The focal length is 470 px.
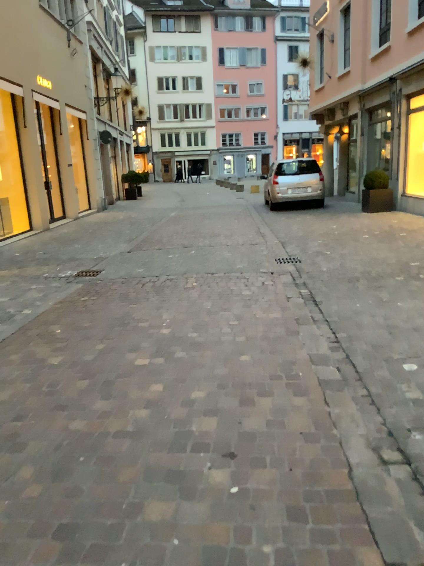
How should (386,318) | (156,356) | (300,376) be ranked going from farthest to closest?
(386,318), (156,356), (300,376)

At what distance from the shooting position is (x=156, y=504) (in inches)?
73.4

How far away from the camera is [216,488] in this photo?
195 cm

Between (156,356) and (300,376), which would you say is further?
(156,356)

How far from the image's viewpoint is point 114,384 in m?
2.97

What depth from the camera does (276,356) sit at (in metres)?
3.31

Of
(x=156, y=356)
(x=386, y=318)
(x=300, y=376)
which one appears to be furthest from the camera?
(x=386, y=318)

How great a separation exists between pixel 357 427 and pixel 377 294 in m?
2.56

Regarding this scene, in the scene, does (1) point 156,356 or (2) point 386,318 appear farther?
(2) point 386,318

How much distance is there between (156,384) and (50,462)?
34.9 inches

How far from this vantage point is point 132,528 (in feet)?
5.71

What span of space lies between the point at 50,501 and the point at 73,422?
636 millimetres

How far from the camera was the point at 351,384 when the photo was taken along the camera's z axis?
9.28ft

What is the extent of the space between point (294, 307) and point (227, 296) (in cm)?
77

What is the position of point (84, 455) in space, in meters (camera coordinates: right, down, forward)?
(-0.61, 0.85, 2.21)

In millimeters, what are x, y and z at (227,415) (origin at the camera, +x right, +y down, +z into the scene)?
(89, 755, 2531)

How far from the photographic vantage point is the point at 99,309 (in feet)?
15.3

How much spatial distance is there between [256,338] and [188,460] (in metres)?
1.64

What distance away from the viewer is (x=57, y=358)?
3.48 metres

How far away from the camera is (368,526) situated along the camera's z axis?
67.6 inches

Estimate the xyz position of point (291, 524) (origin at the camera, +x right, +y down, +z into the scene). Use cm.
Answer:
(30, 92, 174)

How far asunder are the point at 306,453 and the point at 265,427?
0.30 metres
